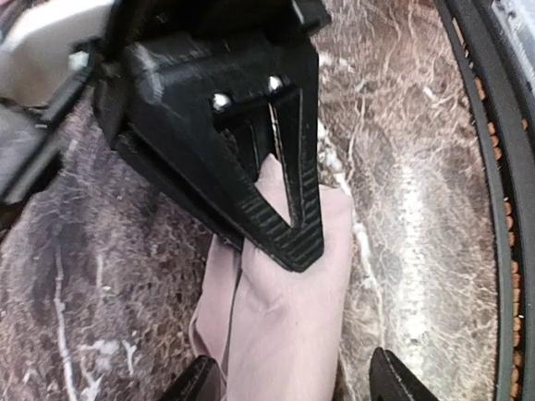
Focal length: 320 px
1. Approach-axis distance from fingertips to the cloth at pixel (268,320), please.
1.4 centimeters
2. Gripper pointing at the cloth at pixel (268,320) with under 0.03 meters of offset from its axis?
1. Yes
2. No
1
